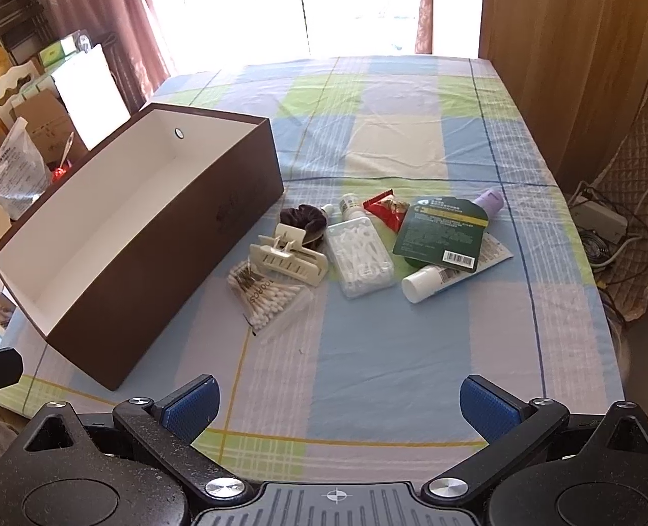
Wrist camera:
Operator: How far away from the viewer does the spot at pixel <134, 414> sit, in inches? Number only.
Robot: 3
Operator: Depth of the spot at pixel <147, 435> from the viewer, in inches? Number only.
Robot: 3
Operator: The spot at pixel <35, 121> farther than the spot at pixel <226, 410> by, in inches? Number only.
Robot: 28
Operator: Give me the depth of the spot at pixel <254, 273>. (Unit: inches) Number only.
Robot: 16
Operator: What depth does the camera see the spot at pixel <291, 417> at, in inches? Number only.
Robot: 13
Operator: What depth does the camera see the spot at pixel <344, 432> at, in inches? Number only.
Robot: 12
